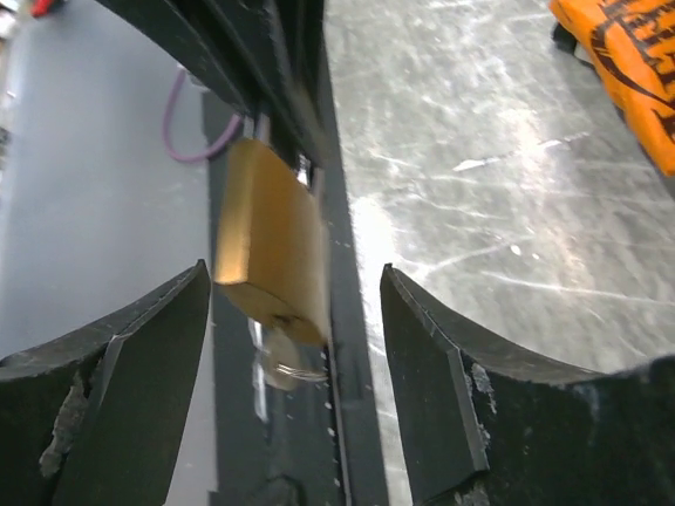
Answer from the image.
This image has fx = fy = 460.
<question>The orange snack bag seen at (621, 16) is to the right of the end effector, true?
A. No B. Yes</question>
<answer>B</answer>
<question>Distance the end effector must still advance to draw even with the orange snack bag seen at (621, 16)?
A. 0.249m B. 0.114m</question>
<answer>A</answer>
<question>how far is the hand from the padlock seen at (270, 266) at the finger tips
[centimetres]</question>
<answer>1.6cm</answer>
